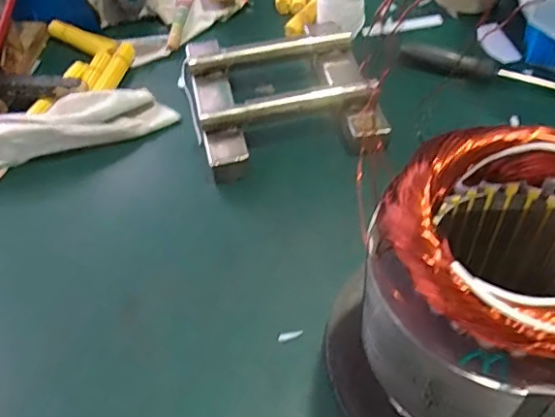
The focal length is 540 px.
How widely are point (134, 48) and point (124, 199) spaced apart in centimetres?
22.6

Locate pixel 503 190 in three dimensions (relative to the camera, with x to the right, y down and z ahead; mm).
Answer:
(133, -11, 316)

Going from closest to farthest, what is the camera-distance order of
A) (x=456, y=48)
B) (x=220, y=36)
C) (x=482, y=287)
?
(x=482, y=287)
(x=456, y=48)
(x=220, y=36)

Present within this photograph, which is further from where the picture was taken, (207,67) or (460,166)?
(207,67)

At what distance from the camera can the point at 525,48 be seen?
1.965 feet

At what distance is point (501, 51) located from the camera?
0.610 m

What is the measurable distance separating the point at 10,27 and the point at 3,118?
0.448 feet

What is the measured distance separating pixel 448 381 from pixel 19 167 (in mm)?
453

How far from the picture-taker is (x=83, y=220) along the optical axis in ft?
1.608

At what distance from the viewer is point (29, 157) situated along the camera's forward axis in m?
0.531

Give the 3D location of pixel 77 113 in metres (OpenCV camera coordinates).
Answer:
(-0.199, -0.094, 0.536)

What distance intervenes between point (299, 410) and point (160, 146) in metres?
0.311

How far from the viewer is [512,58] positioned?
0.605 meters

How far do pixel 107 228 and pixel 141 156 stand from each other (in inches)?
4.02

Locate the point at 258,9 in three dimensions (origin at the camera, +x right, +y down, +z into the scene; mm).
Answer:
(-26, -264, 714)

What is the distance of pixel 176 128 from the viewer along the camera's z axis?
0.572m

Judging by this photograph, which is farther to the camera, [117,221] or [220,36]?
[220,36]

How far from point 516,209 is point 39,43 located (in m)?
0.590

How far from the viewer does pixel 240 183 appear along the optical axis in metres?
0.523

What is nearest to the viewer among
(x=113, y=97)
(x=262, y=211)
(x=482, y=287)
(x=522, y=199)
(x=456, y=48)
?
(x=482, y=287)

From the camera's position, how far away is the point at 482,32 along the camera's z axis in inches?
24.86

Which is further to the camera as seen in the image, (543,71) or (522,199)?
(543,71)

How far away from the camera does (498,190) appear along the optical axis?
316mm
